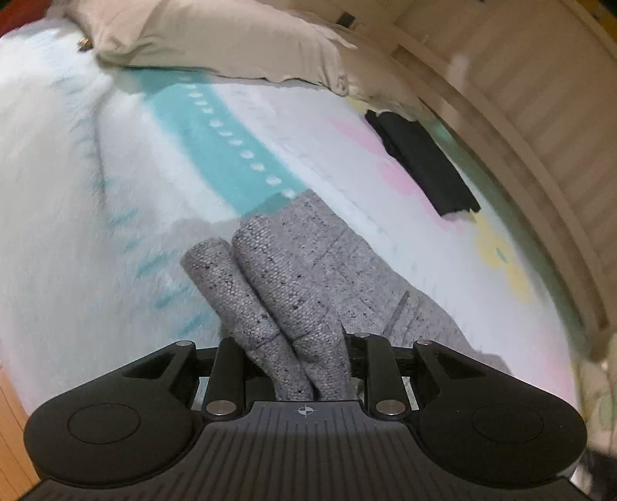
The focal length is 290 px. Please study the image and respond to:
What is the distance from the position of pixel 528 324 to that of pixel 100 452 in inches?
23.62

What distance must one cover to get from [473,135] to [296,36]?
904 millimetres

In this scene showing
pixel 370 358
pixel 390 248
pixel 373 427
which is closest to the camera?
pixel 373 427

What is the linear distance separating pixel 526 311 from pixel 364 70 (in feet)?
2.13

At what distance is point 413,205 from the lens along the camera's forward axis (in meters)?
0.37

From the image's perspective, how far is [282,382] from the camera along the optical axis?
0.09m

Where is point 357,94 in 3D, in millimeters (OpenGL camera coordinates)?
(116, 367, -565)

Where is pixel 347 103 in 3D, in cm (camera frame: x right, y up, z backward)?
(8.2, 30.6, -50.5)

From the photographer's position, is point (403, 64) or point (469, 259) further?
point (403, 64)

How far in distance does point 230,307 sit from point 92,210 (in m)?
0.12

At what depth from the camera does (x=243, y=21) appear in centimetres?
27.5

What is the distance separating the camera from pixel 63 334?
0.314ft

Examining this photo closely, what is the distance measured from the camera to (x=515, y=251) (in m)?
0.65

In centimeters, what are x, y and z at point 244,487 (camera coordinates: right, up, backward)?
(-1.1, -4.1, -4.0)

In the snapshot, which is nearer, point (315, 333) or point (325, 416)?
point (325, 416)

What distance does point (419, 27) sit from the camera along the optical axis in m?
0.87

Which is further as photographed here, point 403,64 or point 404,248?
point 403,64

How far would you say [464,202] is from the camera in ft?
1.56

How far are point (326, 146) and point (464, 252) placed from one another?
9.92 inches

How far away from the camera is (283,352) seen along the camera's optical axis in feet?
0.30

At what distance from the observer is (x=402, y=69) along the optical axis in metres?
0.98

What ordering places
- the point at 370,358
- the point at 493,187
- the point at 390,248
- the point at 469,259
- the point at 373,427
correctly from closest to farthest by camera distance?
the point at 373,427
the point at 370,358
the point at 390,248
the point at 469,259
the point at 493,187

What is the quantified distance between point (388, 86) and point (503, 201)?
0.66 metres
